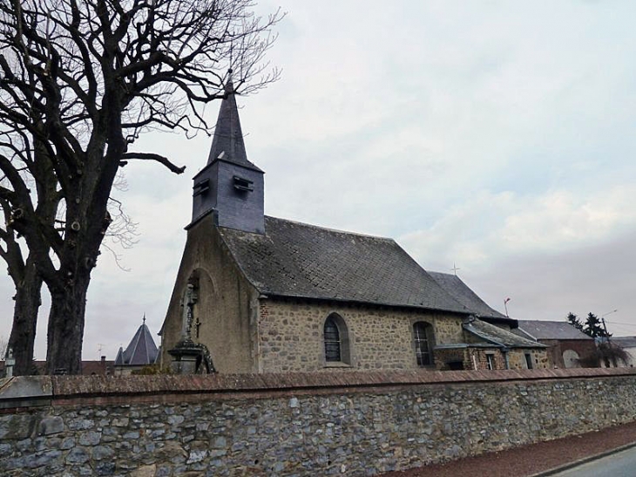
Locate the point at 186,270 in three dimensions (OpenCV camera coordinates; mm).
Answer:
(-5303, 1304, 17578)

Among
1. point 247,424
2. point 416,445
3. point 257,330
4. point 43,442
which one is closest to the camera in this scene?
point 43,442

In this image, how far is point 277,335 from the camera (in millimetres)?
13391

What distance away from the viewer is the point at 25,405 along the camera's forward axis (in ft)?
15.6

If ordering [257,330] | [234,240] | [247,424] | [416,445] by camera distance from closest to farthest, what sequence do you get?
1. [247,424]
2. [416,445]
3. [257,330]
4. [234,240]

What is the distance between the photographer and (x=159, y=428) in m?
5.51

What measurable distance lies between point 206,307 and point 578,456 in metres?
12.0

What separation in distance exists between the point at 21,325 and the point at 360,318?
10.1 metres

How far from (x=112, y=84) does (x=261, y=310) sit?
753cm

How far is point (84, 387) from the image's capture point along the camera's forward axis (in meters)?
5.09

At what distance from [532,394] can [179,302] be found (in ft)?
43.1

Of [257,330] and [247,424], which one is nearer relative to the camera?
[247,424]

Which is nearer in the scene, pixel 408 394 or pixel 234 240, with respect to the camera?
pixel 408 394

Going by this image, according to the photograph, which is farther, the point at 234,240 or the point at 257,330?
the point at 234,240

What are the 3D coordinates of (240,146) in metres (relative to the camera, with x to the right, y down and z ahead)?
(-3.29, -3.94, 18.53)

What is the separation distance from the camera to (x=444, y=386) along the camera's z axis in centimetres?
902

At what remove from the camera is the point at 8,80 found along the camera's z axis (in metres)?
7.76

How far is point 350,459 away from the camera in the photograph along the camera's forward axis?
23.6ft

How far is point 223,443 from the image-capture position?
19.6 feet

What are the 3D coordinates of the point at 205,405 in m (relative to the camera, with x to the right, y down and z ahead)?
(-1.54, 2.27, 5.93)

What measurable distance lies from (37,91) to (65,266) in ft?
11.2

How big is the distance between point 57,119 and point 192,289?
9752 mm

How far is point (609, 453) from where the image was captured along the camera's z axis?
9.59 metres
